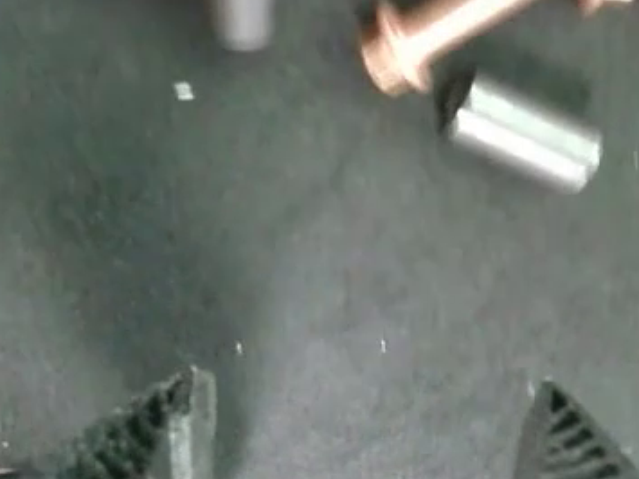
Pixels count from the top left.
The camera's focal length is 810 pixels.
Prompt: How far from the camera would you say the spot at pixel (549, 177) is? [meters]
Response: approx. 0.198 m

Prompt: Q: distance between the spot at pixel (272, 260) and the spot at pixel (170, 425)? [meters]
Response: approx. 0.105 m

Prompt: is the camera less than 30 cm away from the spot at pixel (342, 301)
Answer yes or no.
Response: yes

